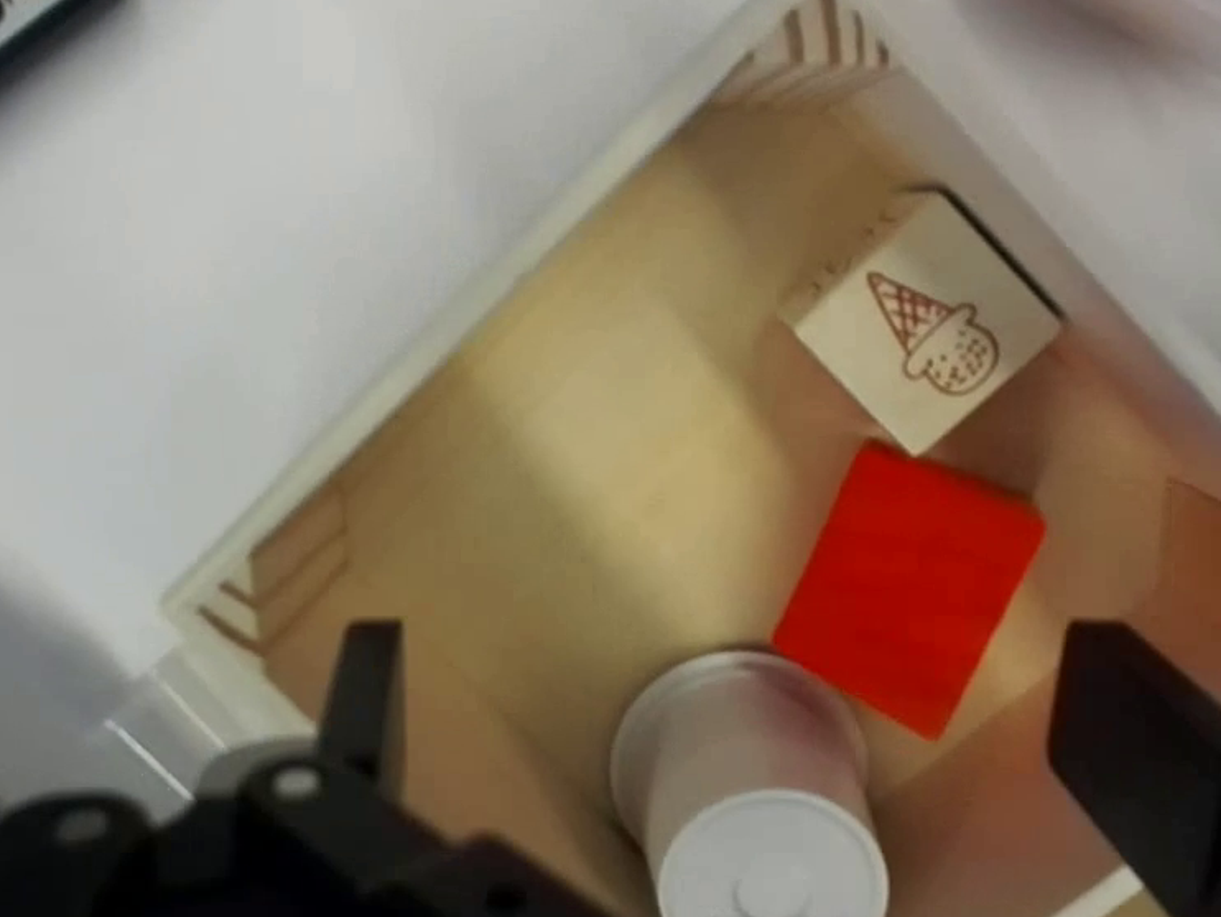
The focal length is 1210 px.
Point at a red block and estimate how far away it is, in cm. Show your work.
Position in the image: (928, 542)
Edges: (848, 695), (961, 475)
Apparent span = √((961 - 848)² + (695 - 475)²) = 247 px
True span ≈ 4.3 cm
Depth = focal length · true span / apparent span = 1210 · 4.3 / 247 = 21.1 cm
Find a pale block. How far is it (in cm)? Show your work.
Position in the image: (922, 320)
Edges: (847, 390), (996, 250)
Apparent span = √((996 - 847)² + (390 - 250)²) = 204 px
True span ≈ 3.1 cm
Depth = focal length · true span / apparent span = 1210 · 3.1 / 204 = 18.4 cm
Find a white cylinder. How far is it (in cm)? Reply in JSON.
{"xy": [739, 748], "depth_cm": 21.1}
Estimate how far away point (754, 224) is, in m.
0.22
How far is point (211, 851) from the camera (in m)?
0.11
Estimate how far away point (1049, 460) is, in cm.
22.7
